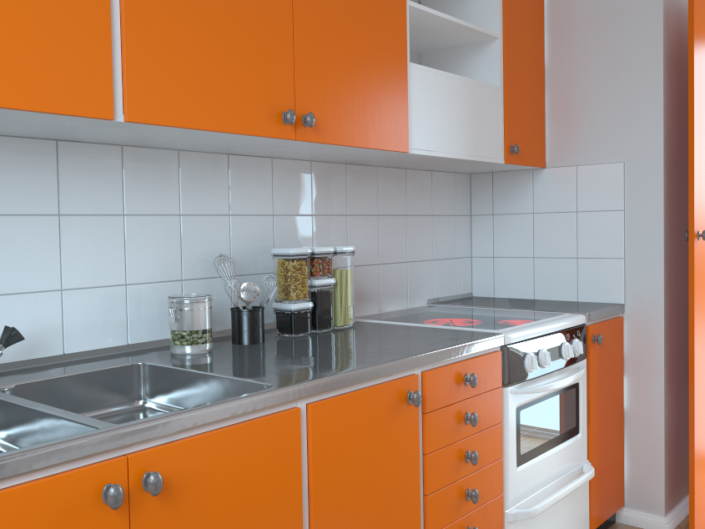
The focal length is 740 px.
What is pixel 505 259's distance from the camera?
3244mm

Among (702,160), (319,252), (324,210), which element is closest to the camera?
(319,252)

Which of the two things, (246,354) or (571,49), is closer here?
(246,354)

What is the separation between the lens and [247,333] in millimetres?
2026

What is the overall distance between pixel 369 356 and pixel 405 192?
4.11 ft

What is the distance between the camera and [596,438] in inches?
108

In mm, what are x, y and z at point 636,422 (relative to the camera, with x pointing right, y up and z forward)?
(1099, -614, 2937)

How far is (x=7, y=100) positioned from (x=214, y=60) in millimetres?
525

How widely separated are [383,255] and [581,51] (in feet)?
3.78

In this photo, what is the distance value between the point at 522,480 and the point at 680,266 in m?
1.24

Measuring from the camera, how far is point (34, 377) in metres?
1.60

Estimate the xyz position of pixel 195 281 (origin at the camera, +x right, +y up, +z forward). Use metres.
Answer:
(-0.46, -0.05, 2.13)

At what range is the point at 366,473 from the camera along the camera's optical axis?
1679mm

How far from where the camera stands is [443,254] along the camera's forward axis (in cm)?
317

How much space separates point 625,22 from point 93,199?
2.13 m

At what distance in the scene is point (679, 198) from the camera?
298cm

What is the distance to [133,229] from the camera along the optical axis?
1964 millimetres

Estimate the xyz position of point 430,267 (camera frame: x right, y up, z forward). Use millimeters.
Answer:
(325, -12, 3098)

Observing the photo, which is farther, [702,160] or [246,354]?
[702,160]

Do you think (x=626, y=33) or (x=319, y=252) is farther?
(x=626, y=33)

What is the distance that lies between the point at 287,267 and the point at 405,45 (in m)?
0.79

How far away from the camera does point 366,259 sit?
276cm

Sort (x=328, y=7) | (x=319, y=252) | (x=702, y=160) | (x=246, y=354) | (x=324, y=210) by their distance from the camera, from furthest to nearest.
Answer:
(x=702, y=160) → (x=324, y=210) → (x=319, y=252) → (x=328, y=7) → (x=246, y=354)
